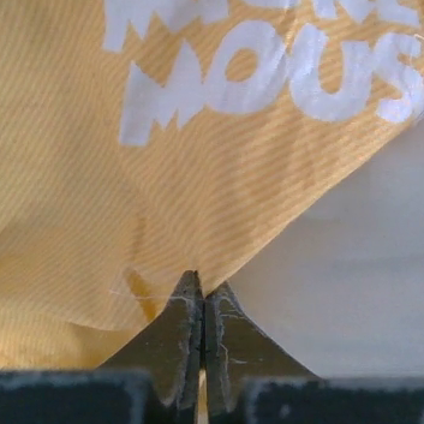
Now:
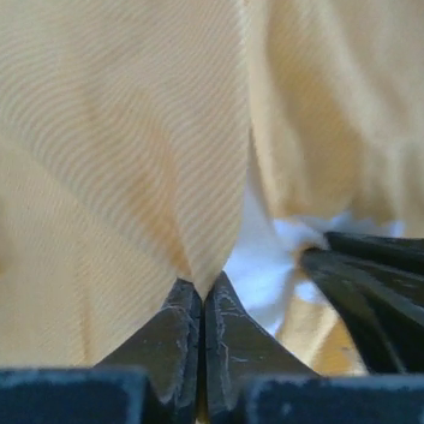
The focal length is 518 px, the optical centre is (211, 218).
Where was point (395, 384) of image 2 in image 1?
on the gripper
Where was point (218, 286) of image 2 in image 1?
on the gripper
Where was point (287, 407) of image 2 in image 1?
on the gripper
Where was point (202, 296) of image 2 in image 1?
on the gripper
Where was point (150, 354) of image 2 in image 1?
on the gripper
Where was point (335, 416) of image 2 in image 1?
on the gripper
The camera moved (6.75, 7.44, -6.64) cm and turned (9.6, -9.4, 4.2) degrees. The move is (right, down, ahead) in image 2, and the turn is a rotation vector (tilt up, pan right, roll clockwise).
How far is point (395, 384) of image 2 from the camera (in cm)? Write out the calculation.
In image 1: it moves with the camera, so can't triangulate
Depth by eye ≈ 3.5 cm
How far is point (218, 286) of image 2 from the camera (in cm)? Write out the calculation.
In image 1: it moves with the camera, so can't triangulate
Depth by eye ≈ 12.8 cm
